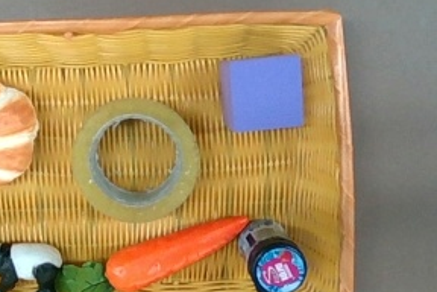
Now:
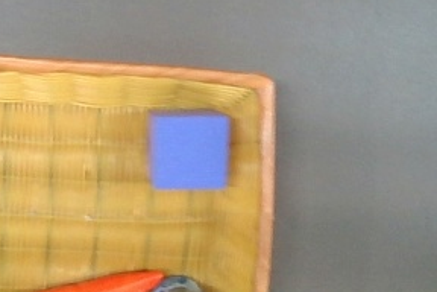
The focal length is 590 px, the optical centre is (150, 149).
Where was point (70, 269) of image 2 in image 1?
[157, 222]
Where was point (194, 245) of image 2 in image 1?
[276, 188]
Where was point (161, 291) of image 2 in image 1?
[248, 234]
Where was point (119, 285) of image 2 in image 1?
[206, 232]
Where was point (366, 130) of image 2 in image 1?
[436, 59]
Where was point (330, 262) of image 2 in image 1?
[411, 195]
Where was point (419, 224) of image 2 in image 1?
out of view
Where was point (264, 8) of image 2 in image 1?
out of view
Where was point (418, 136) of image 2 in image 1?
out of view
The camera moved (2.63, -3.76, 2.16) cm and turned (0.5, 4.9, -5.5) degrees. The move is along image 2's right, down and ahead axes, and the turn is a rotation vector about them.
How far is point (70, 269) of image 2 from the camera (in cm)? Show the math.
Same point in image 1: (157, 222)
Lens distortion: small
Without the rotation = (157, 222) rotated by (-0.5, -4.9, 5.5) degrees = (99, 225)
Shift in y = 225 - 269 = -44 px
Pixels from centre = 225 - 149 = 76 px
Depth = (focal length * move down - pixels from centre * move ahead) / shift = (590 * (-3.76) - 76 * 2.16) / (-44) = (-2218.4 - 164.16) / (-44) = -2382.56 / (-44) = 54.1 cm
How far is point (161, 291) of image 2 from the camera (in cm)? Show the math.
Same point in image 1: (248, 234)
Lens distortion: small
Without the rotation = (248, 234) rotated by (-0.5, -4.9, 5.5) degrees = (188, 245)
Shift in y = 245 - 291 = -46 px
Pixels from centre = 245 - 149 = 96 px
Depth = (focal length * move down - pixels from centre * move ahead) / shift = (590 * (-3.76) - 96 * 2.16) / (-46) = (-2218.4 - 207.36) / (-46) = -2425.76 / (-46) = 52.7 cm
